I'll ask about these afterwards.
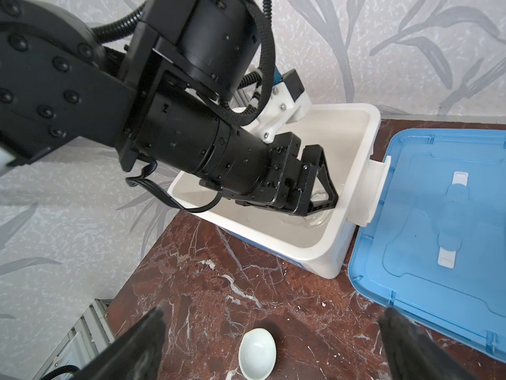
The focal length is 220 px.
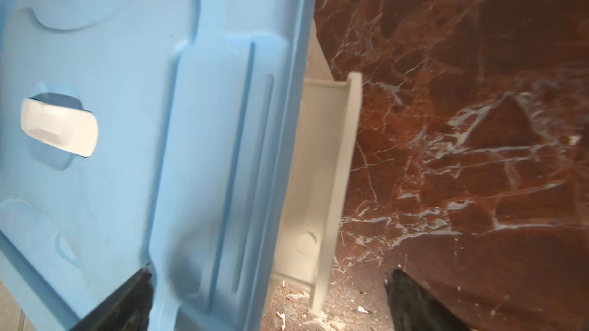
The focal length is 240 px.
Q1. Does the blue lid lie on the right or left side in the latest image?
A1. left

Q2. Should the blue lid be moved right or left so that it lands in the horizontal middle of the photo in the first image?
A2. left

